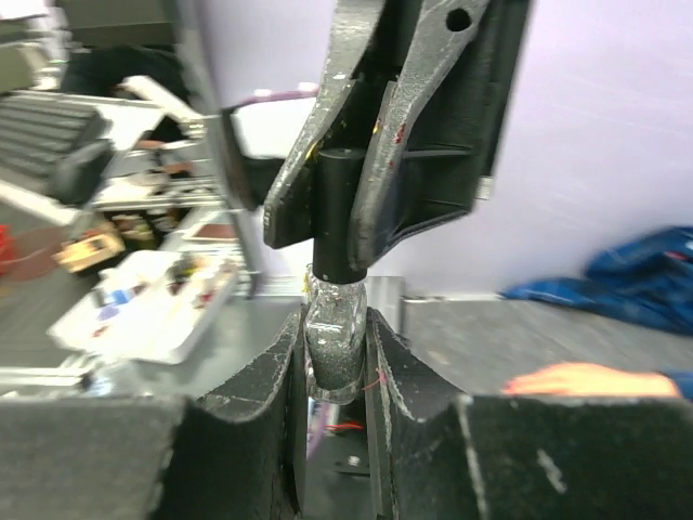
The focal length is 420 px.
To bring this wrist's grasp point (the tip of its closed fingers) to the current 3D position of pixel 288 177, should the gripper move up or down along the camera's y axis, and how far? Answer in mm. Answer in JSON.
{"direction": "up", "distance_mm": 42}

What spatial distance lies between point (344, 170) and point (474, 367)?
60.9cm

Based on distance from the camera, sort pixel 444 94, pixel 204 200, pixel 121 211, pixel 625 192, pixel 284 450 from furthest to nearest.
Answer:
pixel 121 211
pixel 204 200
pixel 625 192
pixel 444 94
pixel 284 450

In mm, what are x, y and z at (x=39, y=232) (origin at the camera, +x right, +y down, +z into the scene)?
(-2087, -195, 2865)

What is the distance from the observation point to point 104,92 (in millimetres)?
658

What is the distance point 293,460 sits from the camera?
0.258 feet

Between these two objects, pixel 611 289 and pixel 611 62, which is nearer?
pixel 611 62

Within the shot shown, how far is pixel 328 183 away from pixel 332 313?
3.6 cm

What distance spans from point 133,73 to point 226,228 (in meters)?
0.497

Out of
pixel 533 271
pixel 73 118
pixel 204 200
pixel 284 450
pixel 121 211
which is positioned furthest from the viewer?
pixel 121 211

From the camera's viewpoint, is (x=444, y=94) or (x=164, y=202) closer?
(x=444, y=94)

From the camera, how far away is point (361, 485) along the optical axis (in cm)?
51.8

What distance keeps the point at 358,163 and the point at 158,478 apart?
0.088m

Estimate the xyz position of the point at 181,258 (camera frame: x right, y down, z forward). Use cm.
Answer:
(-33.7, -0.5, 87.2)

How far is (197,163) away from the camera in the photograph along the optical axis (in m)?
0.728

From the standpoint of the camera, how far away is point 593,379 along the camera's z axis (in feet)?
1.845

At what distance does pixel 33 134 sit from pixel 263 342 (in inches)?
18.36

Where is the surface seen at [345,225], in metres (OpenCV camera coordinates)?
(0.000, -0.009, 0.110)

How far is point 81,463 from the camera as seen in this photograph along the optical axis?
0.031 m

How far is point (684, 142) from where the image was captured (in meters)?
0.638

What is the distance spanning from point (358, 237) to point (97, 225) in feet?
9.480

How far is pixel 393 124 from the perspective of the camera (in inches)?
4.37

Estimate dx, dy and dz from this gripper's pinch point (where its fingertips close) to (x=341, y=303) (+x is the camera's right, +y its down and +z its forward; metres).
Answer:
(0.001, -0.009, -0.030)

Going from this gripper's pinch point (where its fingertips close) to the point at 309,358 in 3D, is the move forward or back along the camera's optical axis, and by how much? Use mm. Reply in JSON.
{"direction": "back", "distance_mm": 26}

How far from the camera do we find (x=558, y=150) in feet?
2.206

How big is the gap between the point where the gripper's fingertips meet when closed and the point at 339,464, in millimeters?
461

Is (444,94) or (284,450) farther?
(444,94)
